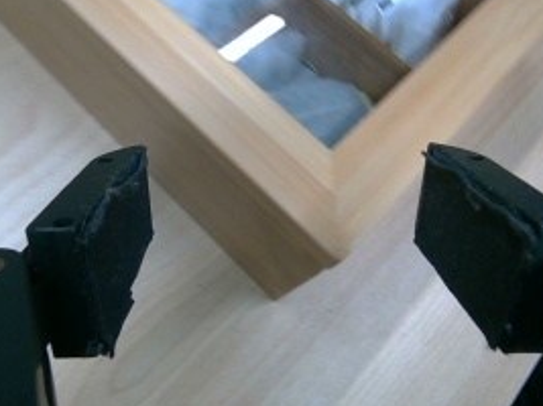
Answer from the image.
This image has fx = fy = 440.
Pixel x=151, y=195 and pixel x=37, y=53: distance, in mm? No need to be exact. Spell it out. ninety-one millimetres
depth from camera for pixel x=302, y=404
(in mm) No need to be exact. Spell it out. one hundred eighty-eight millimetres
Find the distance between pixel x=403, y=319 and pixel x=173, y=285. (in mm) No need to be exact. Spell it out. one hundred seven millimetres
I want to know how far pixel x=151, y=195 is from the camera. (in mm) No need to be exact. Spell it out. two hundred five millimetres
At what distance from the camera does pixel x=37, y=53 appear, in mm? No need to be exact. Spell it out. two hundred nine millimetres
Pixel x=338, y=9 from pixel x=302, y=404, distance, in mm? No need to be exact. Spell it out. one hundred sixty millimetres
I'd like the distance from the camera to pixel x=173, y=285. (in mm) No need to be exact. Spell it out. one hundred ninety-four millimetres
